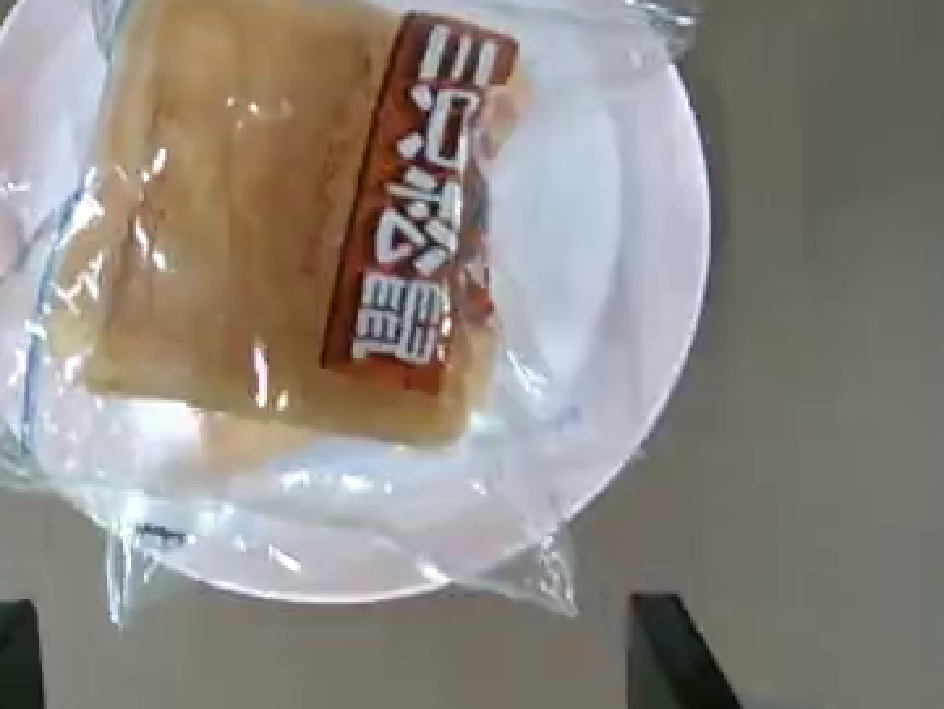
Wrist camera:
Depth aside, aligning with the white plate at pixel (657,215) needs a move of 7 cm right and 5 cm up.
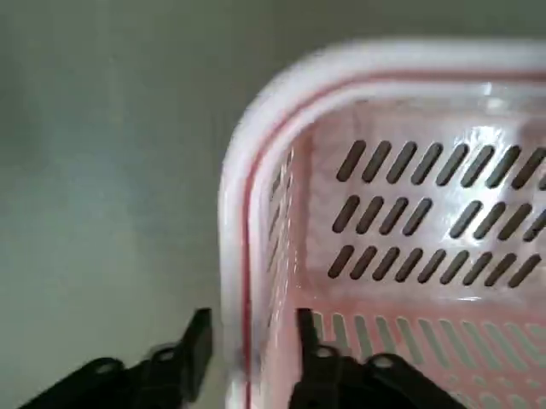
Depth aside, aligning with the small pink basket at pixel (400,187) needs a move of 10 cm right and 6 cm up.
